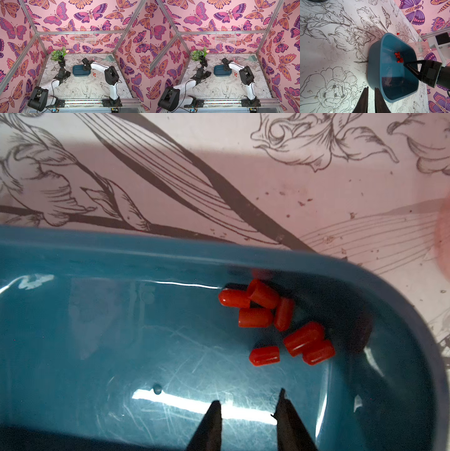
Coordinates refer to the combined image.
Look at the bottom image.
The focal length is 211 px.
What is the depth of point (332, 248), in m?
0.127
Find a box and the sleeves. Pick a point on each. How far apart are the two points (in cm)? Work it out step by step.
Box: at (183, 247), depth ≈ 6.3 cm
Sleeves: at (255, 317), depth ≈ 12.1 cm
Offset across the image ≈ 3.5 cm
Depth offset = 12.1 - 6.3 = 5.8 cm
Straight-line distance = √(offset across the image² + depth offset²) = √(3.5² + 5.8²) = 6.8 cm
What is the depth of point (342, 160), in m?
0.122
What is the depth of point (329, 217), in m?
0.126
